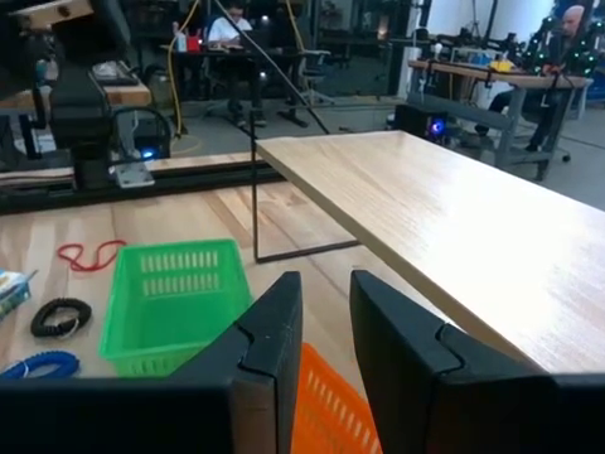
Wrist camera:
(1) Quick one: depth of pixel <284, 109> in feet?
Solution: roughly 13 feet
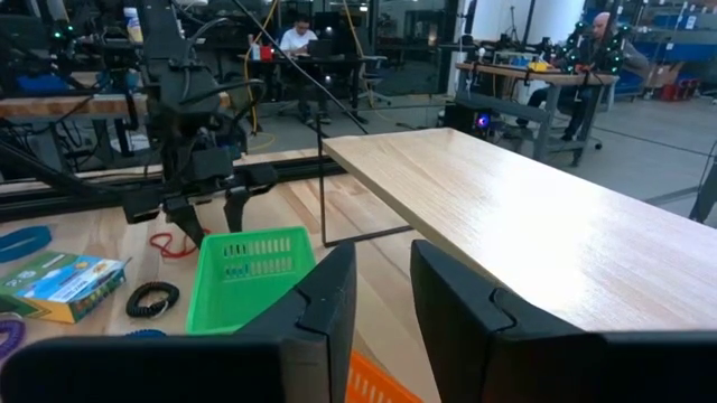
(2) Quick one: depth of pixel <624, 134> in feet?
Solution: roughly 13 feet
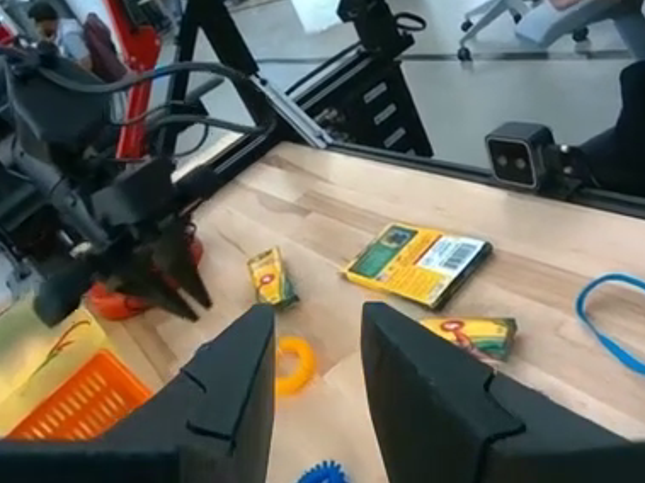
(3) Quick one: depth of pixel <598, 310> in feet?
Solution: roughly 1 foot
